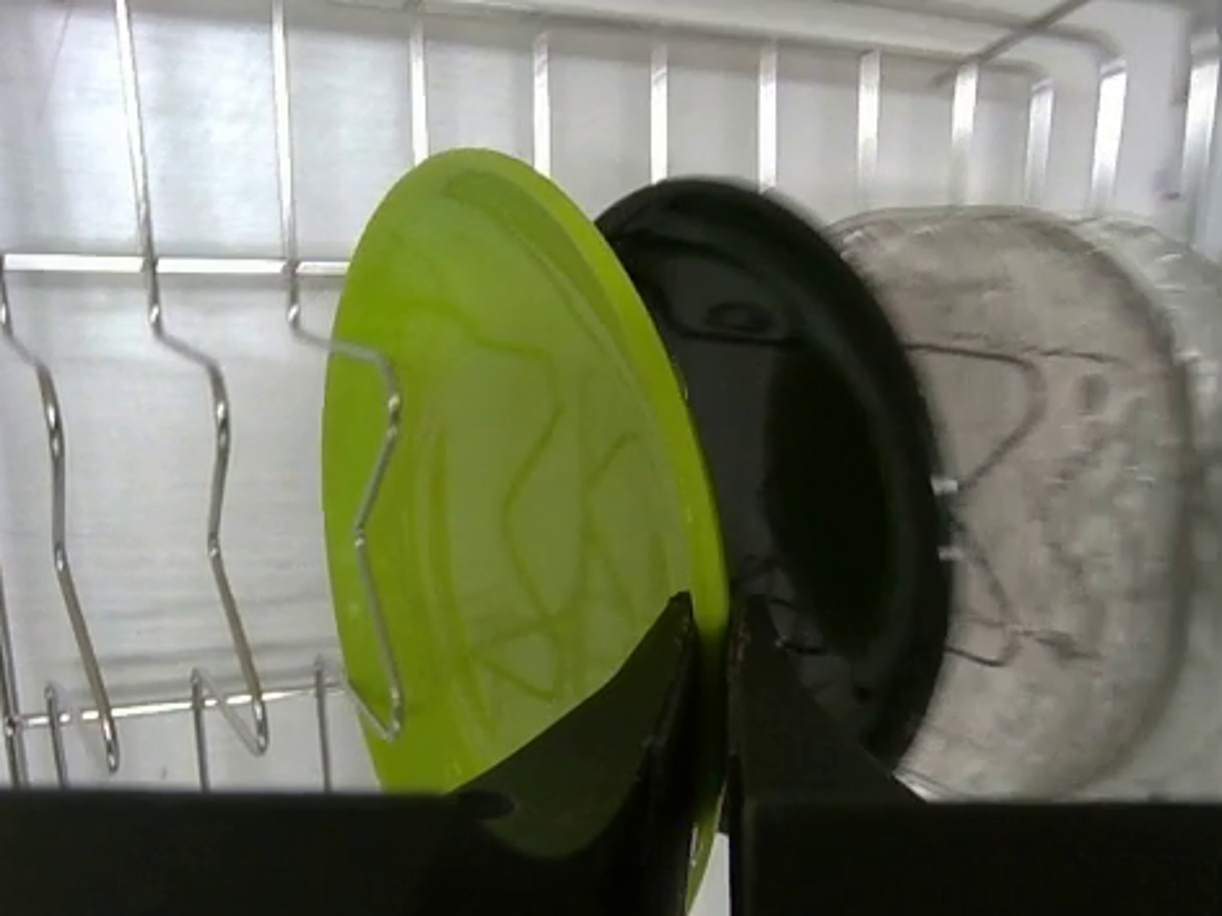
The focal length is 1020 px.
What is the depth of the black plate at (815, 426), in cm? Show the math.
True size ≈ 11.7 cm
Opposite edges: (714, 182), (915, 728)
Size in the image = √((915 - 714)² + (728 - 182)²) = 582 px
Depth = focal length × true size / size in the image = 1020 × 11.7 / 582 = 20.5 cm
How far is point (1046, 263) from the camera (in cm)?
22.6
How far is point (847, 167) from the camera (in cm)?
30.8
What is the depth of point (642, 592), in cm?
17.5
